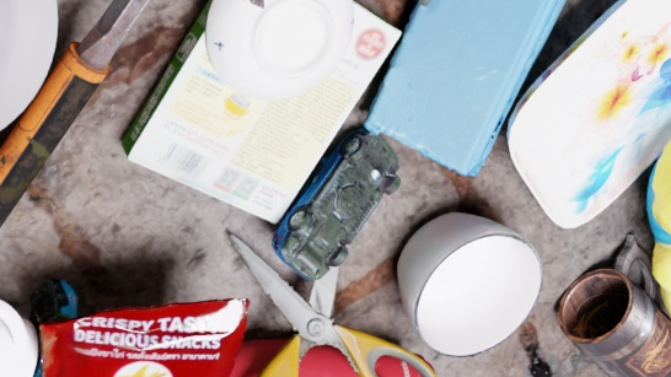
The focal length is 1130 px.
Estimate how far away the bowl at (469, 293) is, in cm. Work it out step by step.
Endpoints: (397, 280), (541, 280)
True size ≈ 11.6 cm
Size in the image = 541 − 397 = 144 px
Distance = focal length × true size / size in the image = 1130 × 11.6 / 144 = 91.0 cm
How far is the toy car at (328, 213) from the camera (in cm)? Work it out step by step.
Endpoints: (386, 139), (290, 268)
True size ≈ 11.9 cm
Size in the image = √((386 − 290)² + (268 − 139)²) = 161 px
Distance = focal length × true size / size in the image = 1130 × 11.9 / 161 = 83.5 cm
